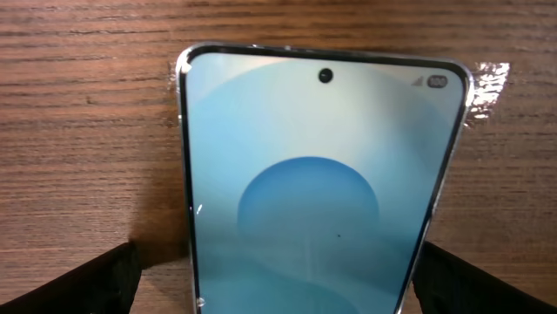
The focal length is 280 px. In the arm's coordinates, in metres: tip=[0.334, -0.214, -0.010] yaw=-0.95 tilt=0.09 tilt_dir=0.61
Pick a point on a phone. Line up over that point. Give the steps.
Phone: pixel (322, 127)
Spot straight below the gripper: (276, 257)
Error right in the picture: about 0.012 m
Error up in the picture: about 0.046 m
Picture right, in the arm's axes = (cos(yaw), sin(yaw)) = (cos(-0.95), sin(-0.95)) = (0.582, -0.813)
Picture up, in the arm's axes = (-sin(yaw), cos(yaw)) = (0.813, 0.582)
Move = error right * picture right + error up * picture up = 0.012 * (0.582, -0.813) + 0.046 * (0.813, 0.582) = (0.044, 0.017) m
New position = tip + move = (0.334, -0.214) + (0.044, 0.017) = (0.378, -0.197) m
Distance to move = sqrt(0.044^2 + 0.017^2) = 0.047 m
Lined up before moving (within 0.02 m)? 0.047 >= 0.02, so no
